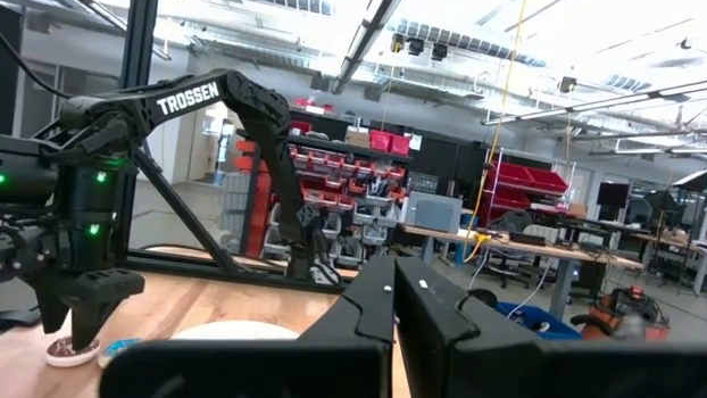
depth to the surface at (466,116):
4.77 metres.
depth to the surface at (568,104):
4.54 metres.
depth to the surface at (473,101):
4.66 metres.
depth to the surface at (115,345):
0.45 metres.
depth to the surface at (530,229):
2.58 metres.
